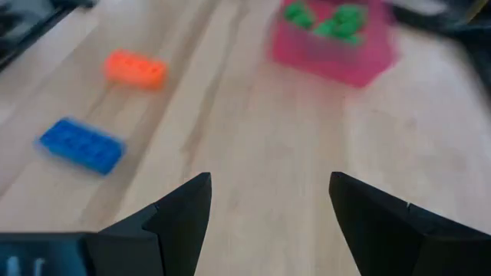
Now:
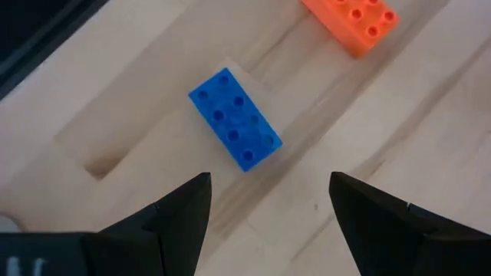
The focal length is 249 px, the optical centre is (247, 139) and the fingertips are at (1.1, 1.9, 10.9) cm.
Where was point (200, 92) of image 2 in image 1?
[47, 134]
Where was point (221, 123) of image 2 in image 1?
[72, 146]
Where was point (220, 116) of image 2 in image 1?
[69, 140]
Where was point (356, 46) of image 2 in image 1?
[150, 82]
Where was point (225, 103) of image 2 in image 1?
[71, 134]
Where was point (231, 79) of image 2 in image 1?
[71, 121]
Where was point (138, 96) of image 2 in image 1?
out of view
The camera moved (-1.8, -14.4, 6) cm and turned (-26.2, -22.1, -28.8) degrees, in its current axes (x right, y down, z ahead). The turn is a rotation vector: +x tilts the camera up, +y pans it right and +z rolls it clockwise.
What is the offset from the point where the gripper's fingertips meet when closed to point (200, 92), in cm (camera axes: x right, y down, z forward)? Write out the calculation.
In image 1: (47, 134)
Lens distortion: small
With the camera's turn undone = (47, 134) rotated by (26.2, 22.1, 28.8) degrees = (201, -50)
Disparity in y = -50 - 92 = -142 px
Pixels from centre = -50 - 139 = -189 px
Depth = (focal length * move down - pixels from centre * move ahead) / disparity = (249 * (-14.4) - (-189) * 6) / (-142) = (-3585.6 - (-1134)) / (-142) = -2451.6 / (-142) = 17.3 cm
Right of the camera = (x - centre x) * depth / focal length = (200 - 247) * 17.3 / 249 = -3.3 cm
Down from the camera = (y - centre y) * depth / focal length = (92 - 139) * 17.3 / 249 = -3.3 cm
From the fingertips = (right, down, depth) - fingertips = (-3.3, -3.3, 17.3) - (1.1, 1.9, 10.9) = (-4.4, -5.2, 6.4) cm
Between the fingers? no
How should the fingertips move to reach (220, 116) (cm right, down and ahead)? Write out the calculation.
In image 1: (69, 140)
Lens distortion: small
With the camera's turn undone = (69, 140) rotated by (26.2, 22.1, 28.8) degrees = (216, -35)
Disparity in y = -35 - 116 = -151 px
Pixels from centre = -35 - 139 = -174 px
Depth = (focal length * move down - pixels from centre * move ahead) / disparity = (249 * (-14.4) - (-174) * 6) / (-151) = (-3585.6 - (-1044)) / (-151) = -2541.6 / (-151) = 16.8 cm
Right of the camera = (x - centre x) * depth / focal length = (220 - 247) * 16.8 / 249 = -1.8 cm
Down from the camera = (y - centre y) * depth / focal length = (116 - 139) * 16.8 / 249 = -1.6 cm
From the fingertips = (right, down, depth) - fingertips = (-1.8, -1.6, 16.8) - (1.1, 1.9, 10.9) = (-2.9, -3.5, 5.9) cm
Between the fingers? no
